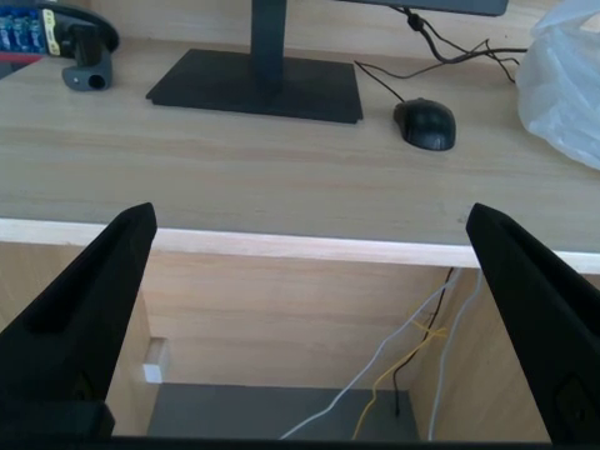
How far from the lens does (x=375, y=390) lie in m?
1.116

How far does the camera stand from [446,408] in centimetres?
93.2

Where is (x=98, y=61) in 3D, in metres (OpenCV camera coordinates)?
(-0.212, -0.171, 0.421)

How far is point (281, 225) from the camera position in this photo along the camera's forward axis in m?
0.262

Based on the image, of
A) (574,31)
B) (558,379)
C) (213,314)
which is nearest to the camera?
(558,379)

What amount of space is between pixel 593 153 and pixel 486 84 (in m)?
0.229

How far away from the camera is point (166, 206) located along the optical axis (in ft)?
0.882

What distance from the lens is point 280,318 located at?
0.967m

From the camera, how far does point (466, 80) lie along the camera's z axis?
565 millimetres

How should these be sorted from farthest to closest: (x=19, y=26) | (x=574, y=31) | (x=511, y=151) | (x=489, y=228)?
(x=19, y=26) → (x=574, y=31) → (x=511, y=151) → (x=489, y=228)

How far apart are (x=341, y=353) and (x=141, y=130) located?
0.842 metres

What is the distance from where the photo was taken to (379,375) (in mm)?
1085

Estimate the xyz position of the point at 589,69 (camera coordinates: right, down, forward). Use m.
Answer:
(0.271, -0.146, 0.392)

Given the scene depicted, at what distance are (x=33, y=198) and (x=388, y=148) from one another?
0.286 m

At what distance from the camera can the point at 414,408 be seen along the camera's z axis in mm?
1093

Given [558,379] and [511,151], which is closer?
[558,379]

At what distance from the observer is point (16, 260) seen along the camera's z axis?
428mm

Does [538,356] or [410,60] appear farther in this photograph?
[410,60]

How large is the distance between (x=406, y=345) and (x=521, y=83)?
2.323ft

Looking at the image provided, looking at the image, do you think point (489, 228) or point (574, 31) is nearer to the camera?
point (489, 228)

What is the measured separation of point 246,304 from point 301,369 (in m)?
0.287

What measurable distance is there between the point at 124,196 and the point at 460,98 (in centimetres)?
41.2

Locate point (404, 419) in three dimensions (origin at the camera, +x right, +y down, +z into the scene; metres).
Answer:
(0.277, 0.518, 1.077)
